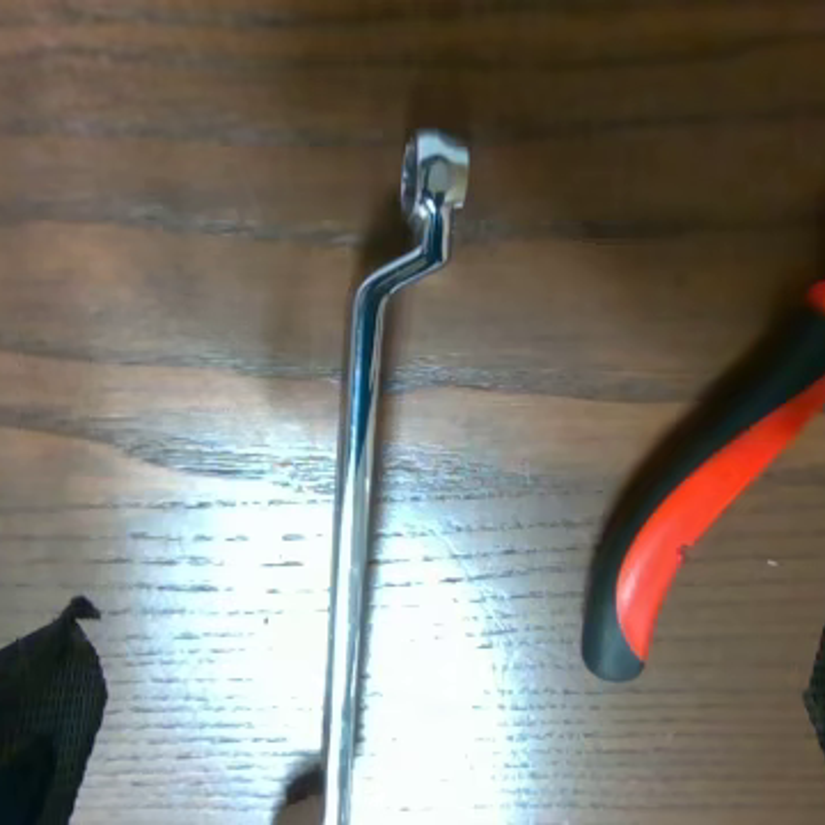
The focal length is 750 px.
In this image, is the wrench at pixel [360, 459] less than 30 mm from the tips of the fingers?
No.
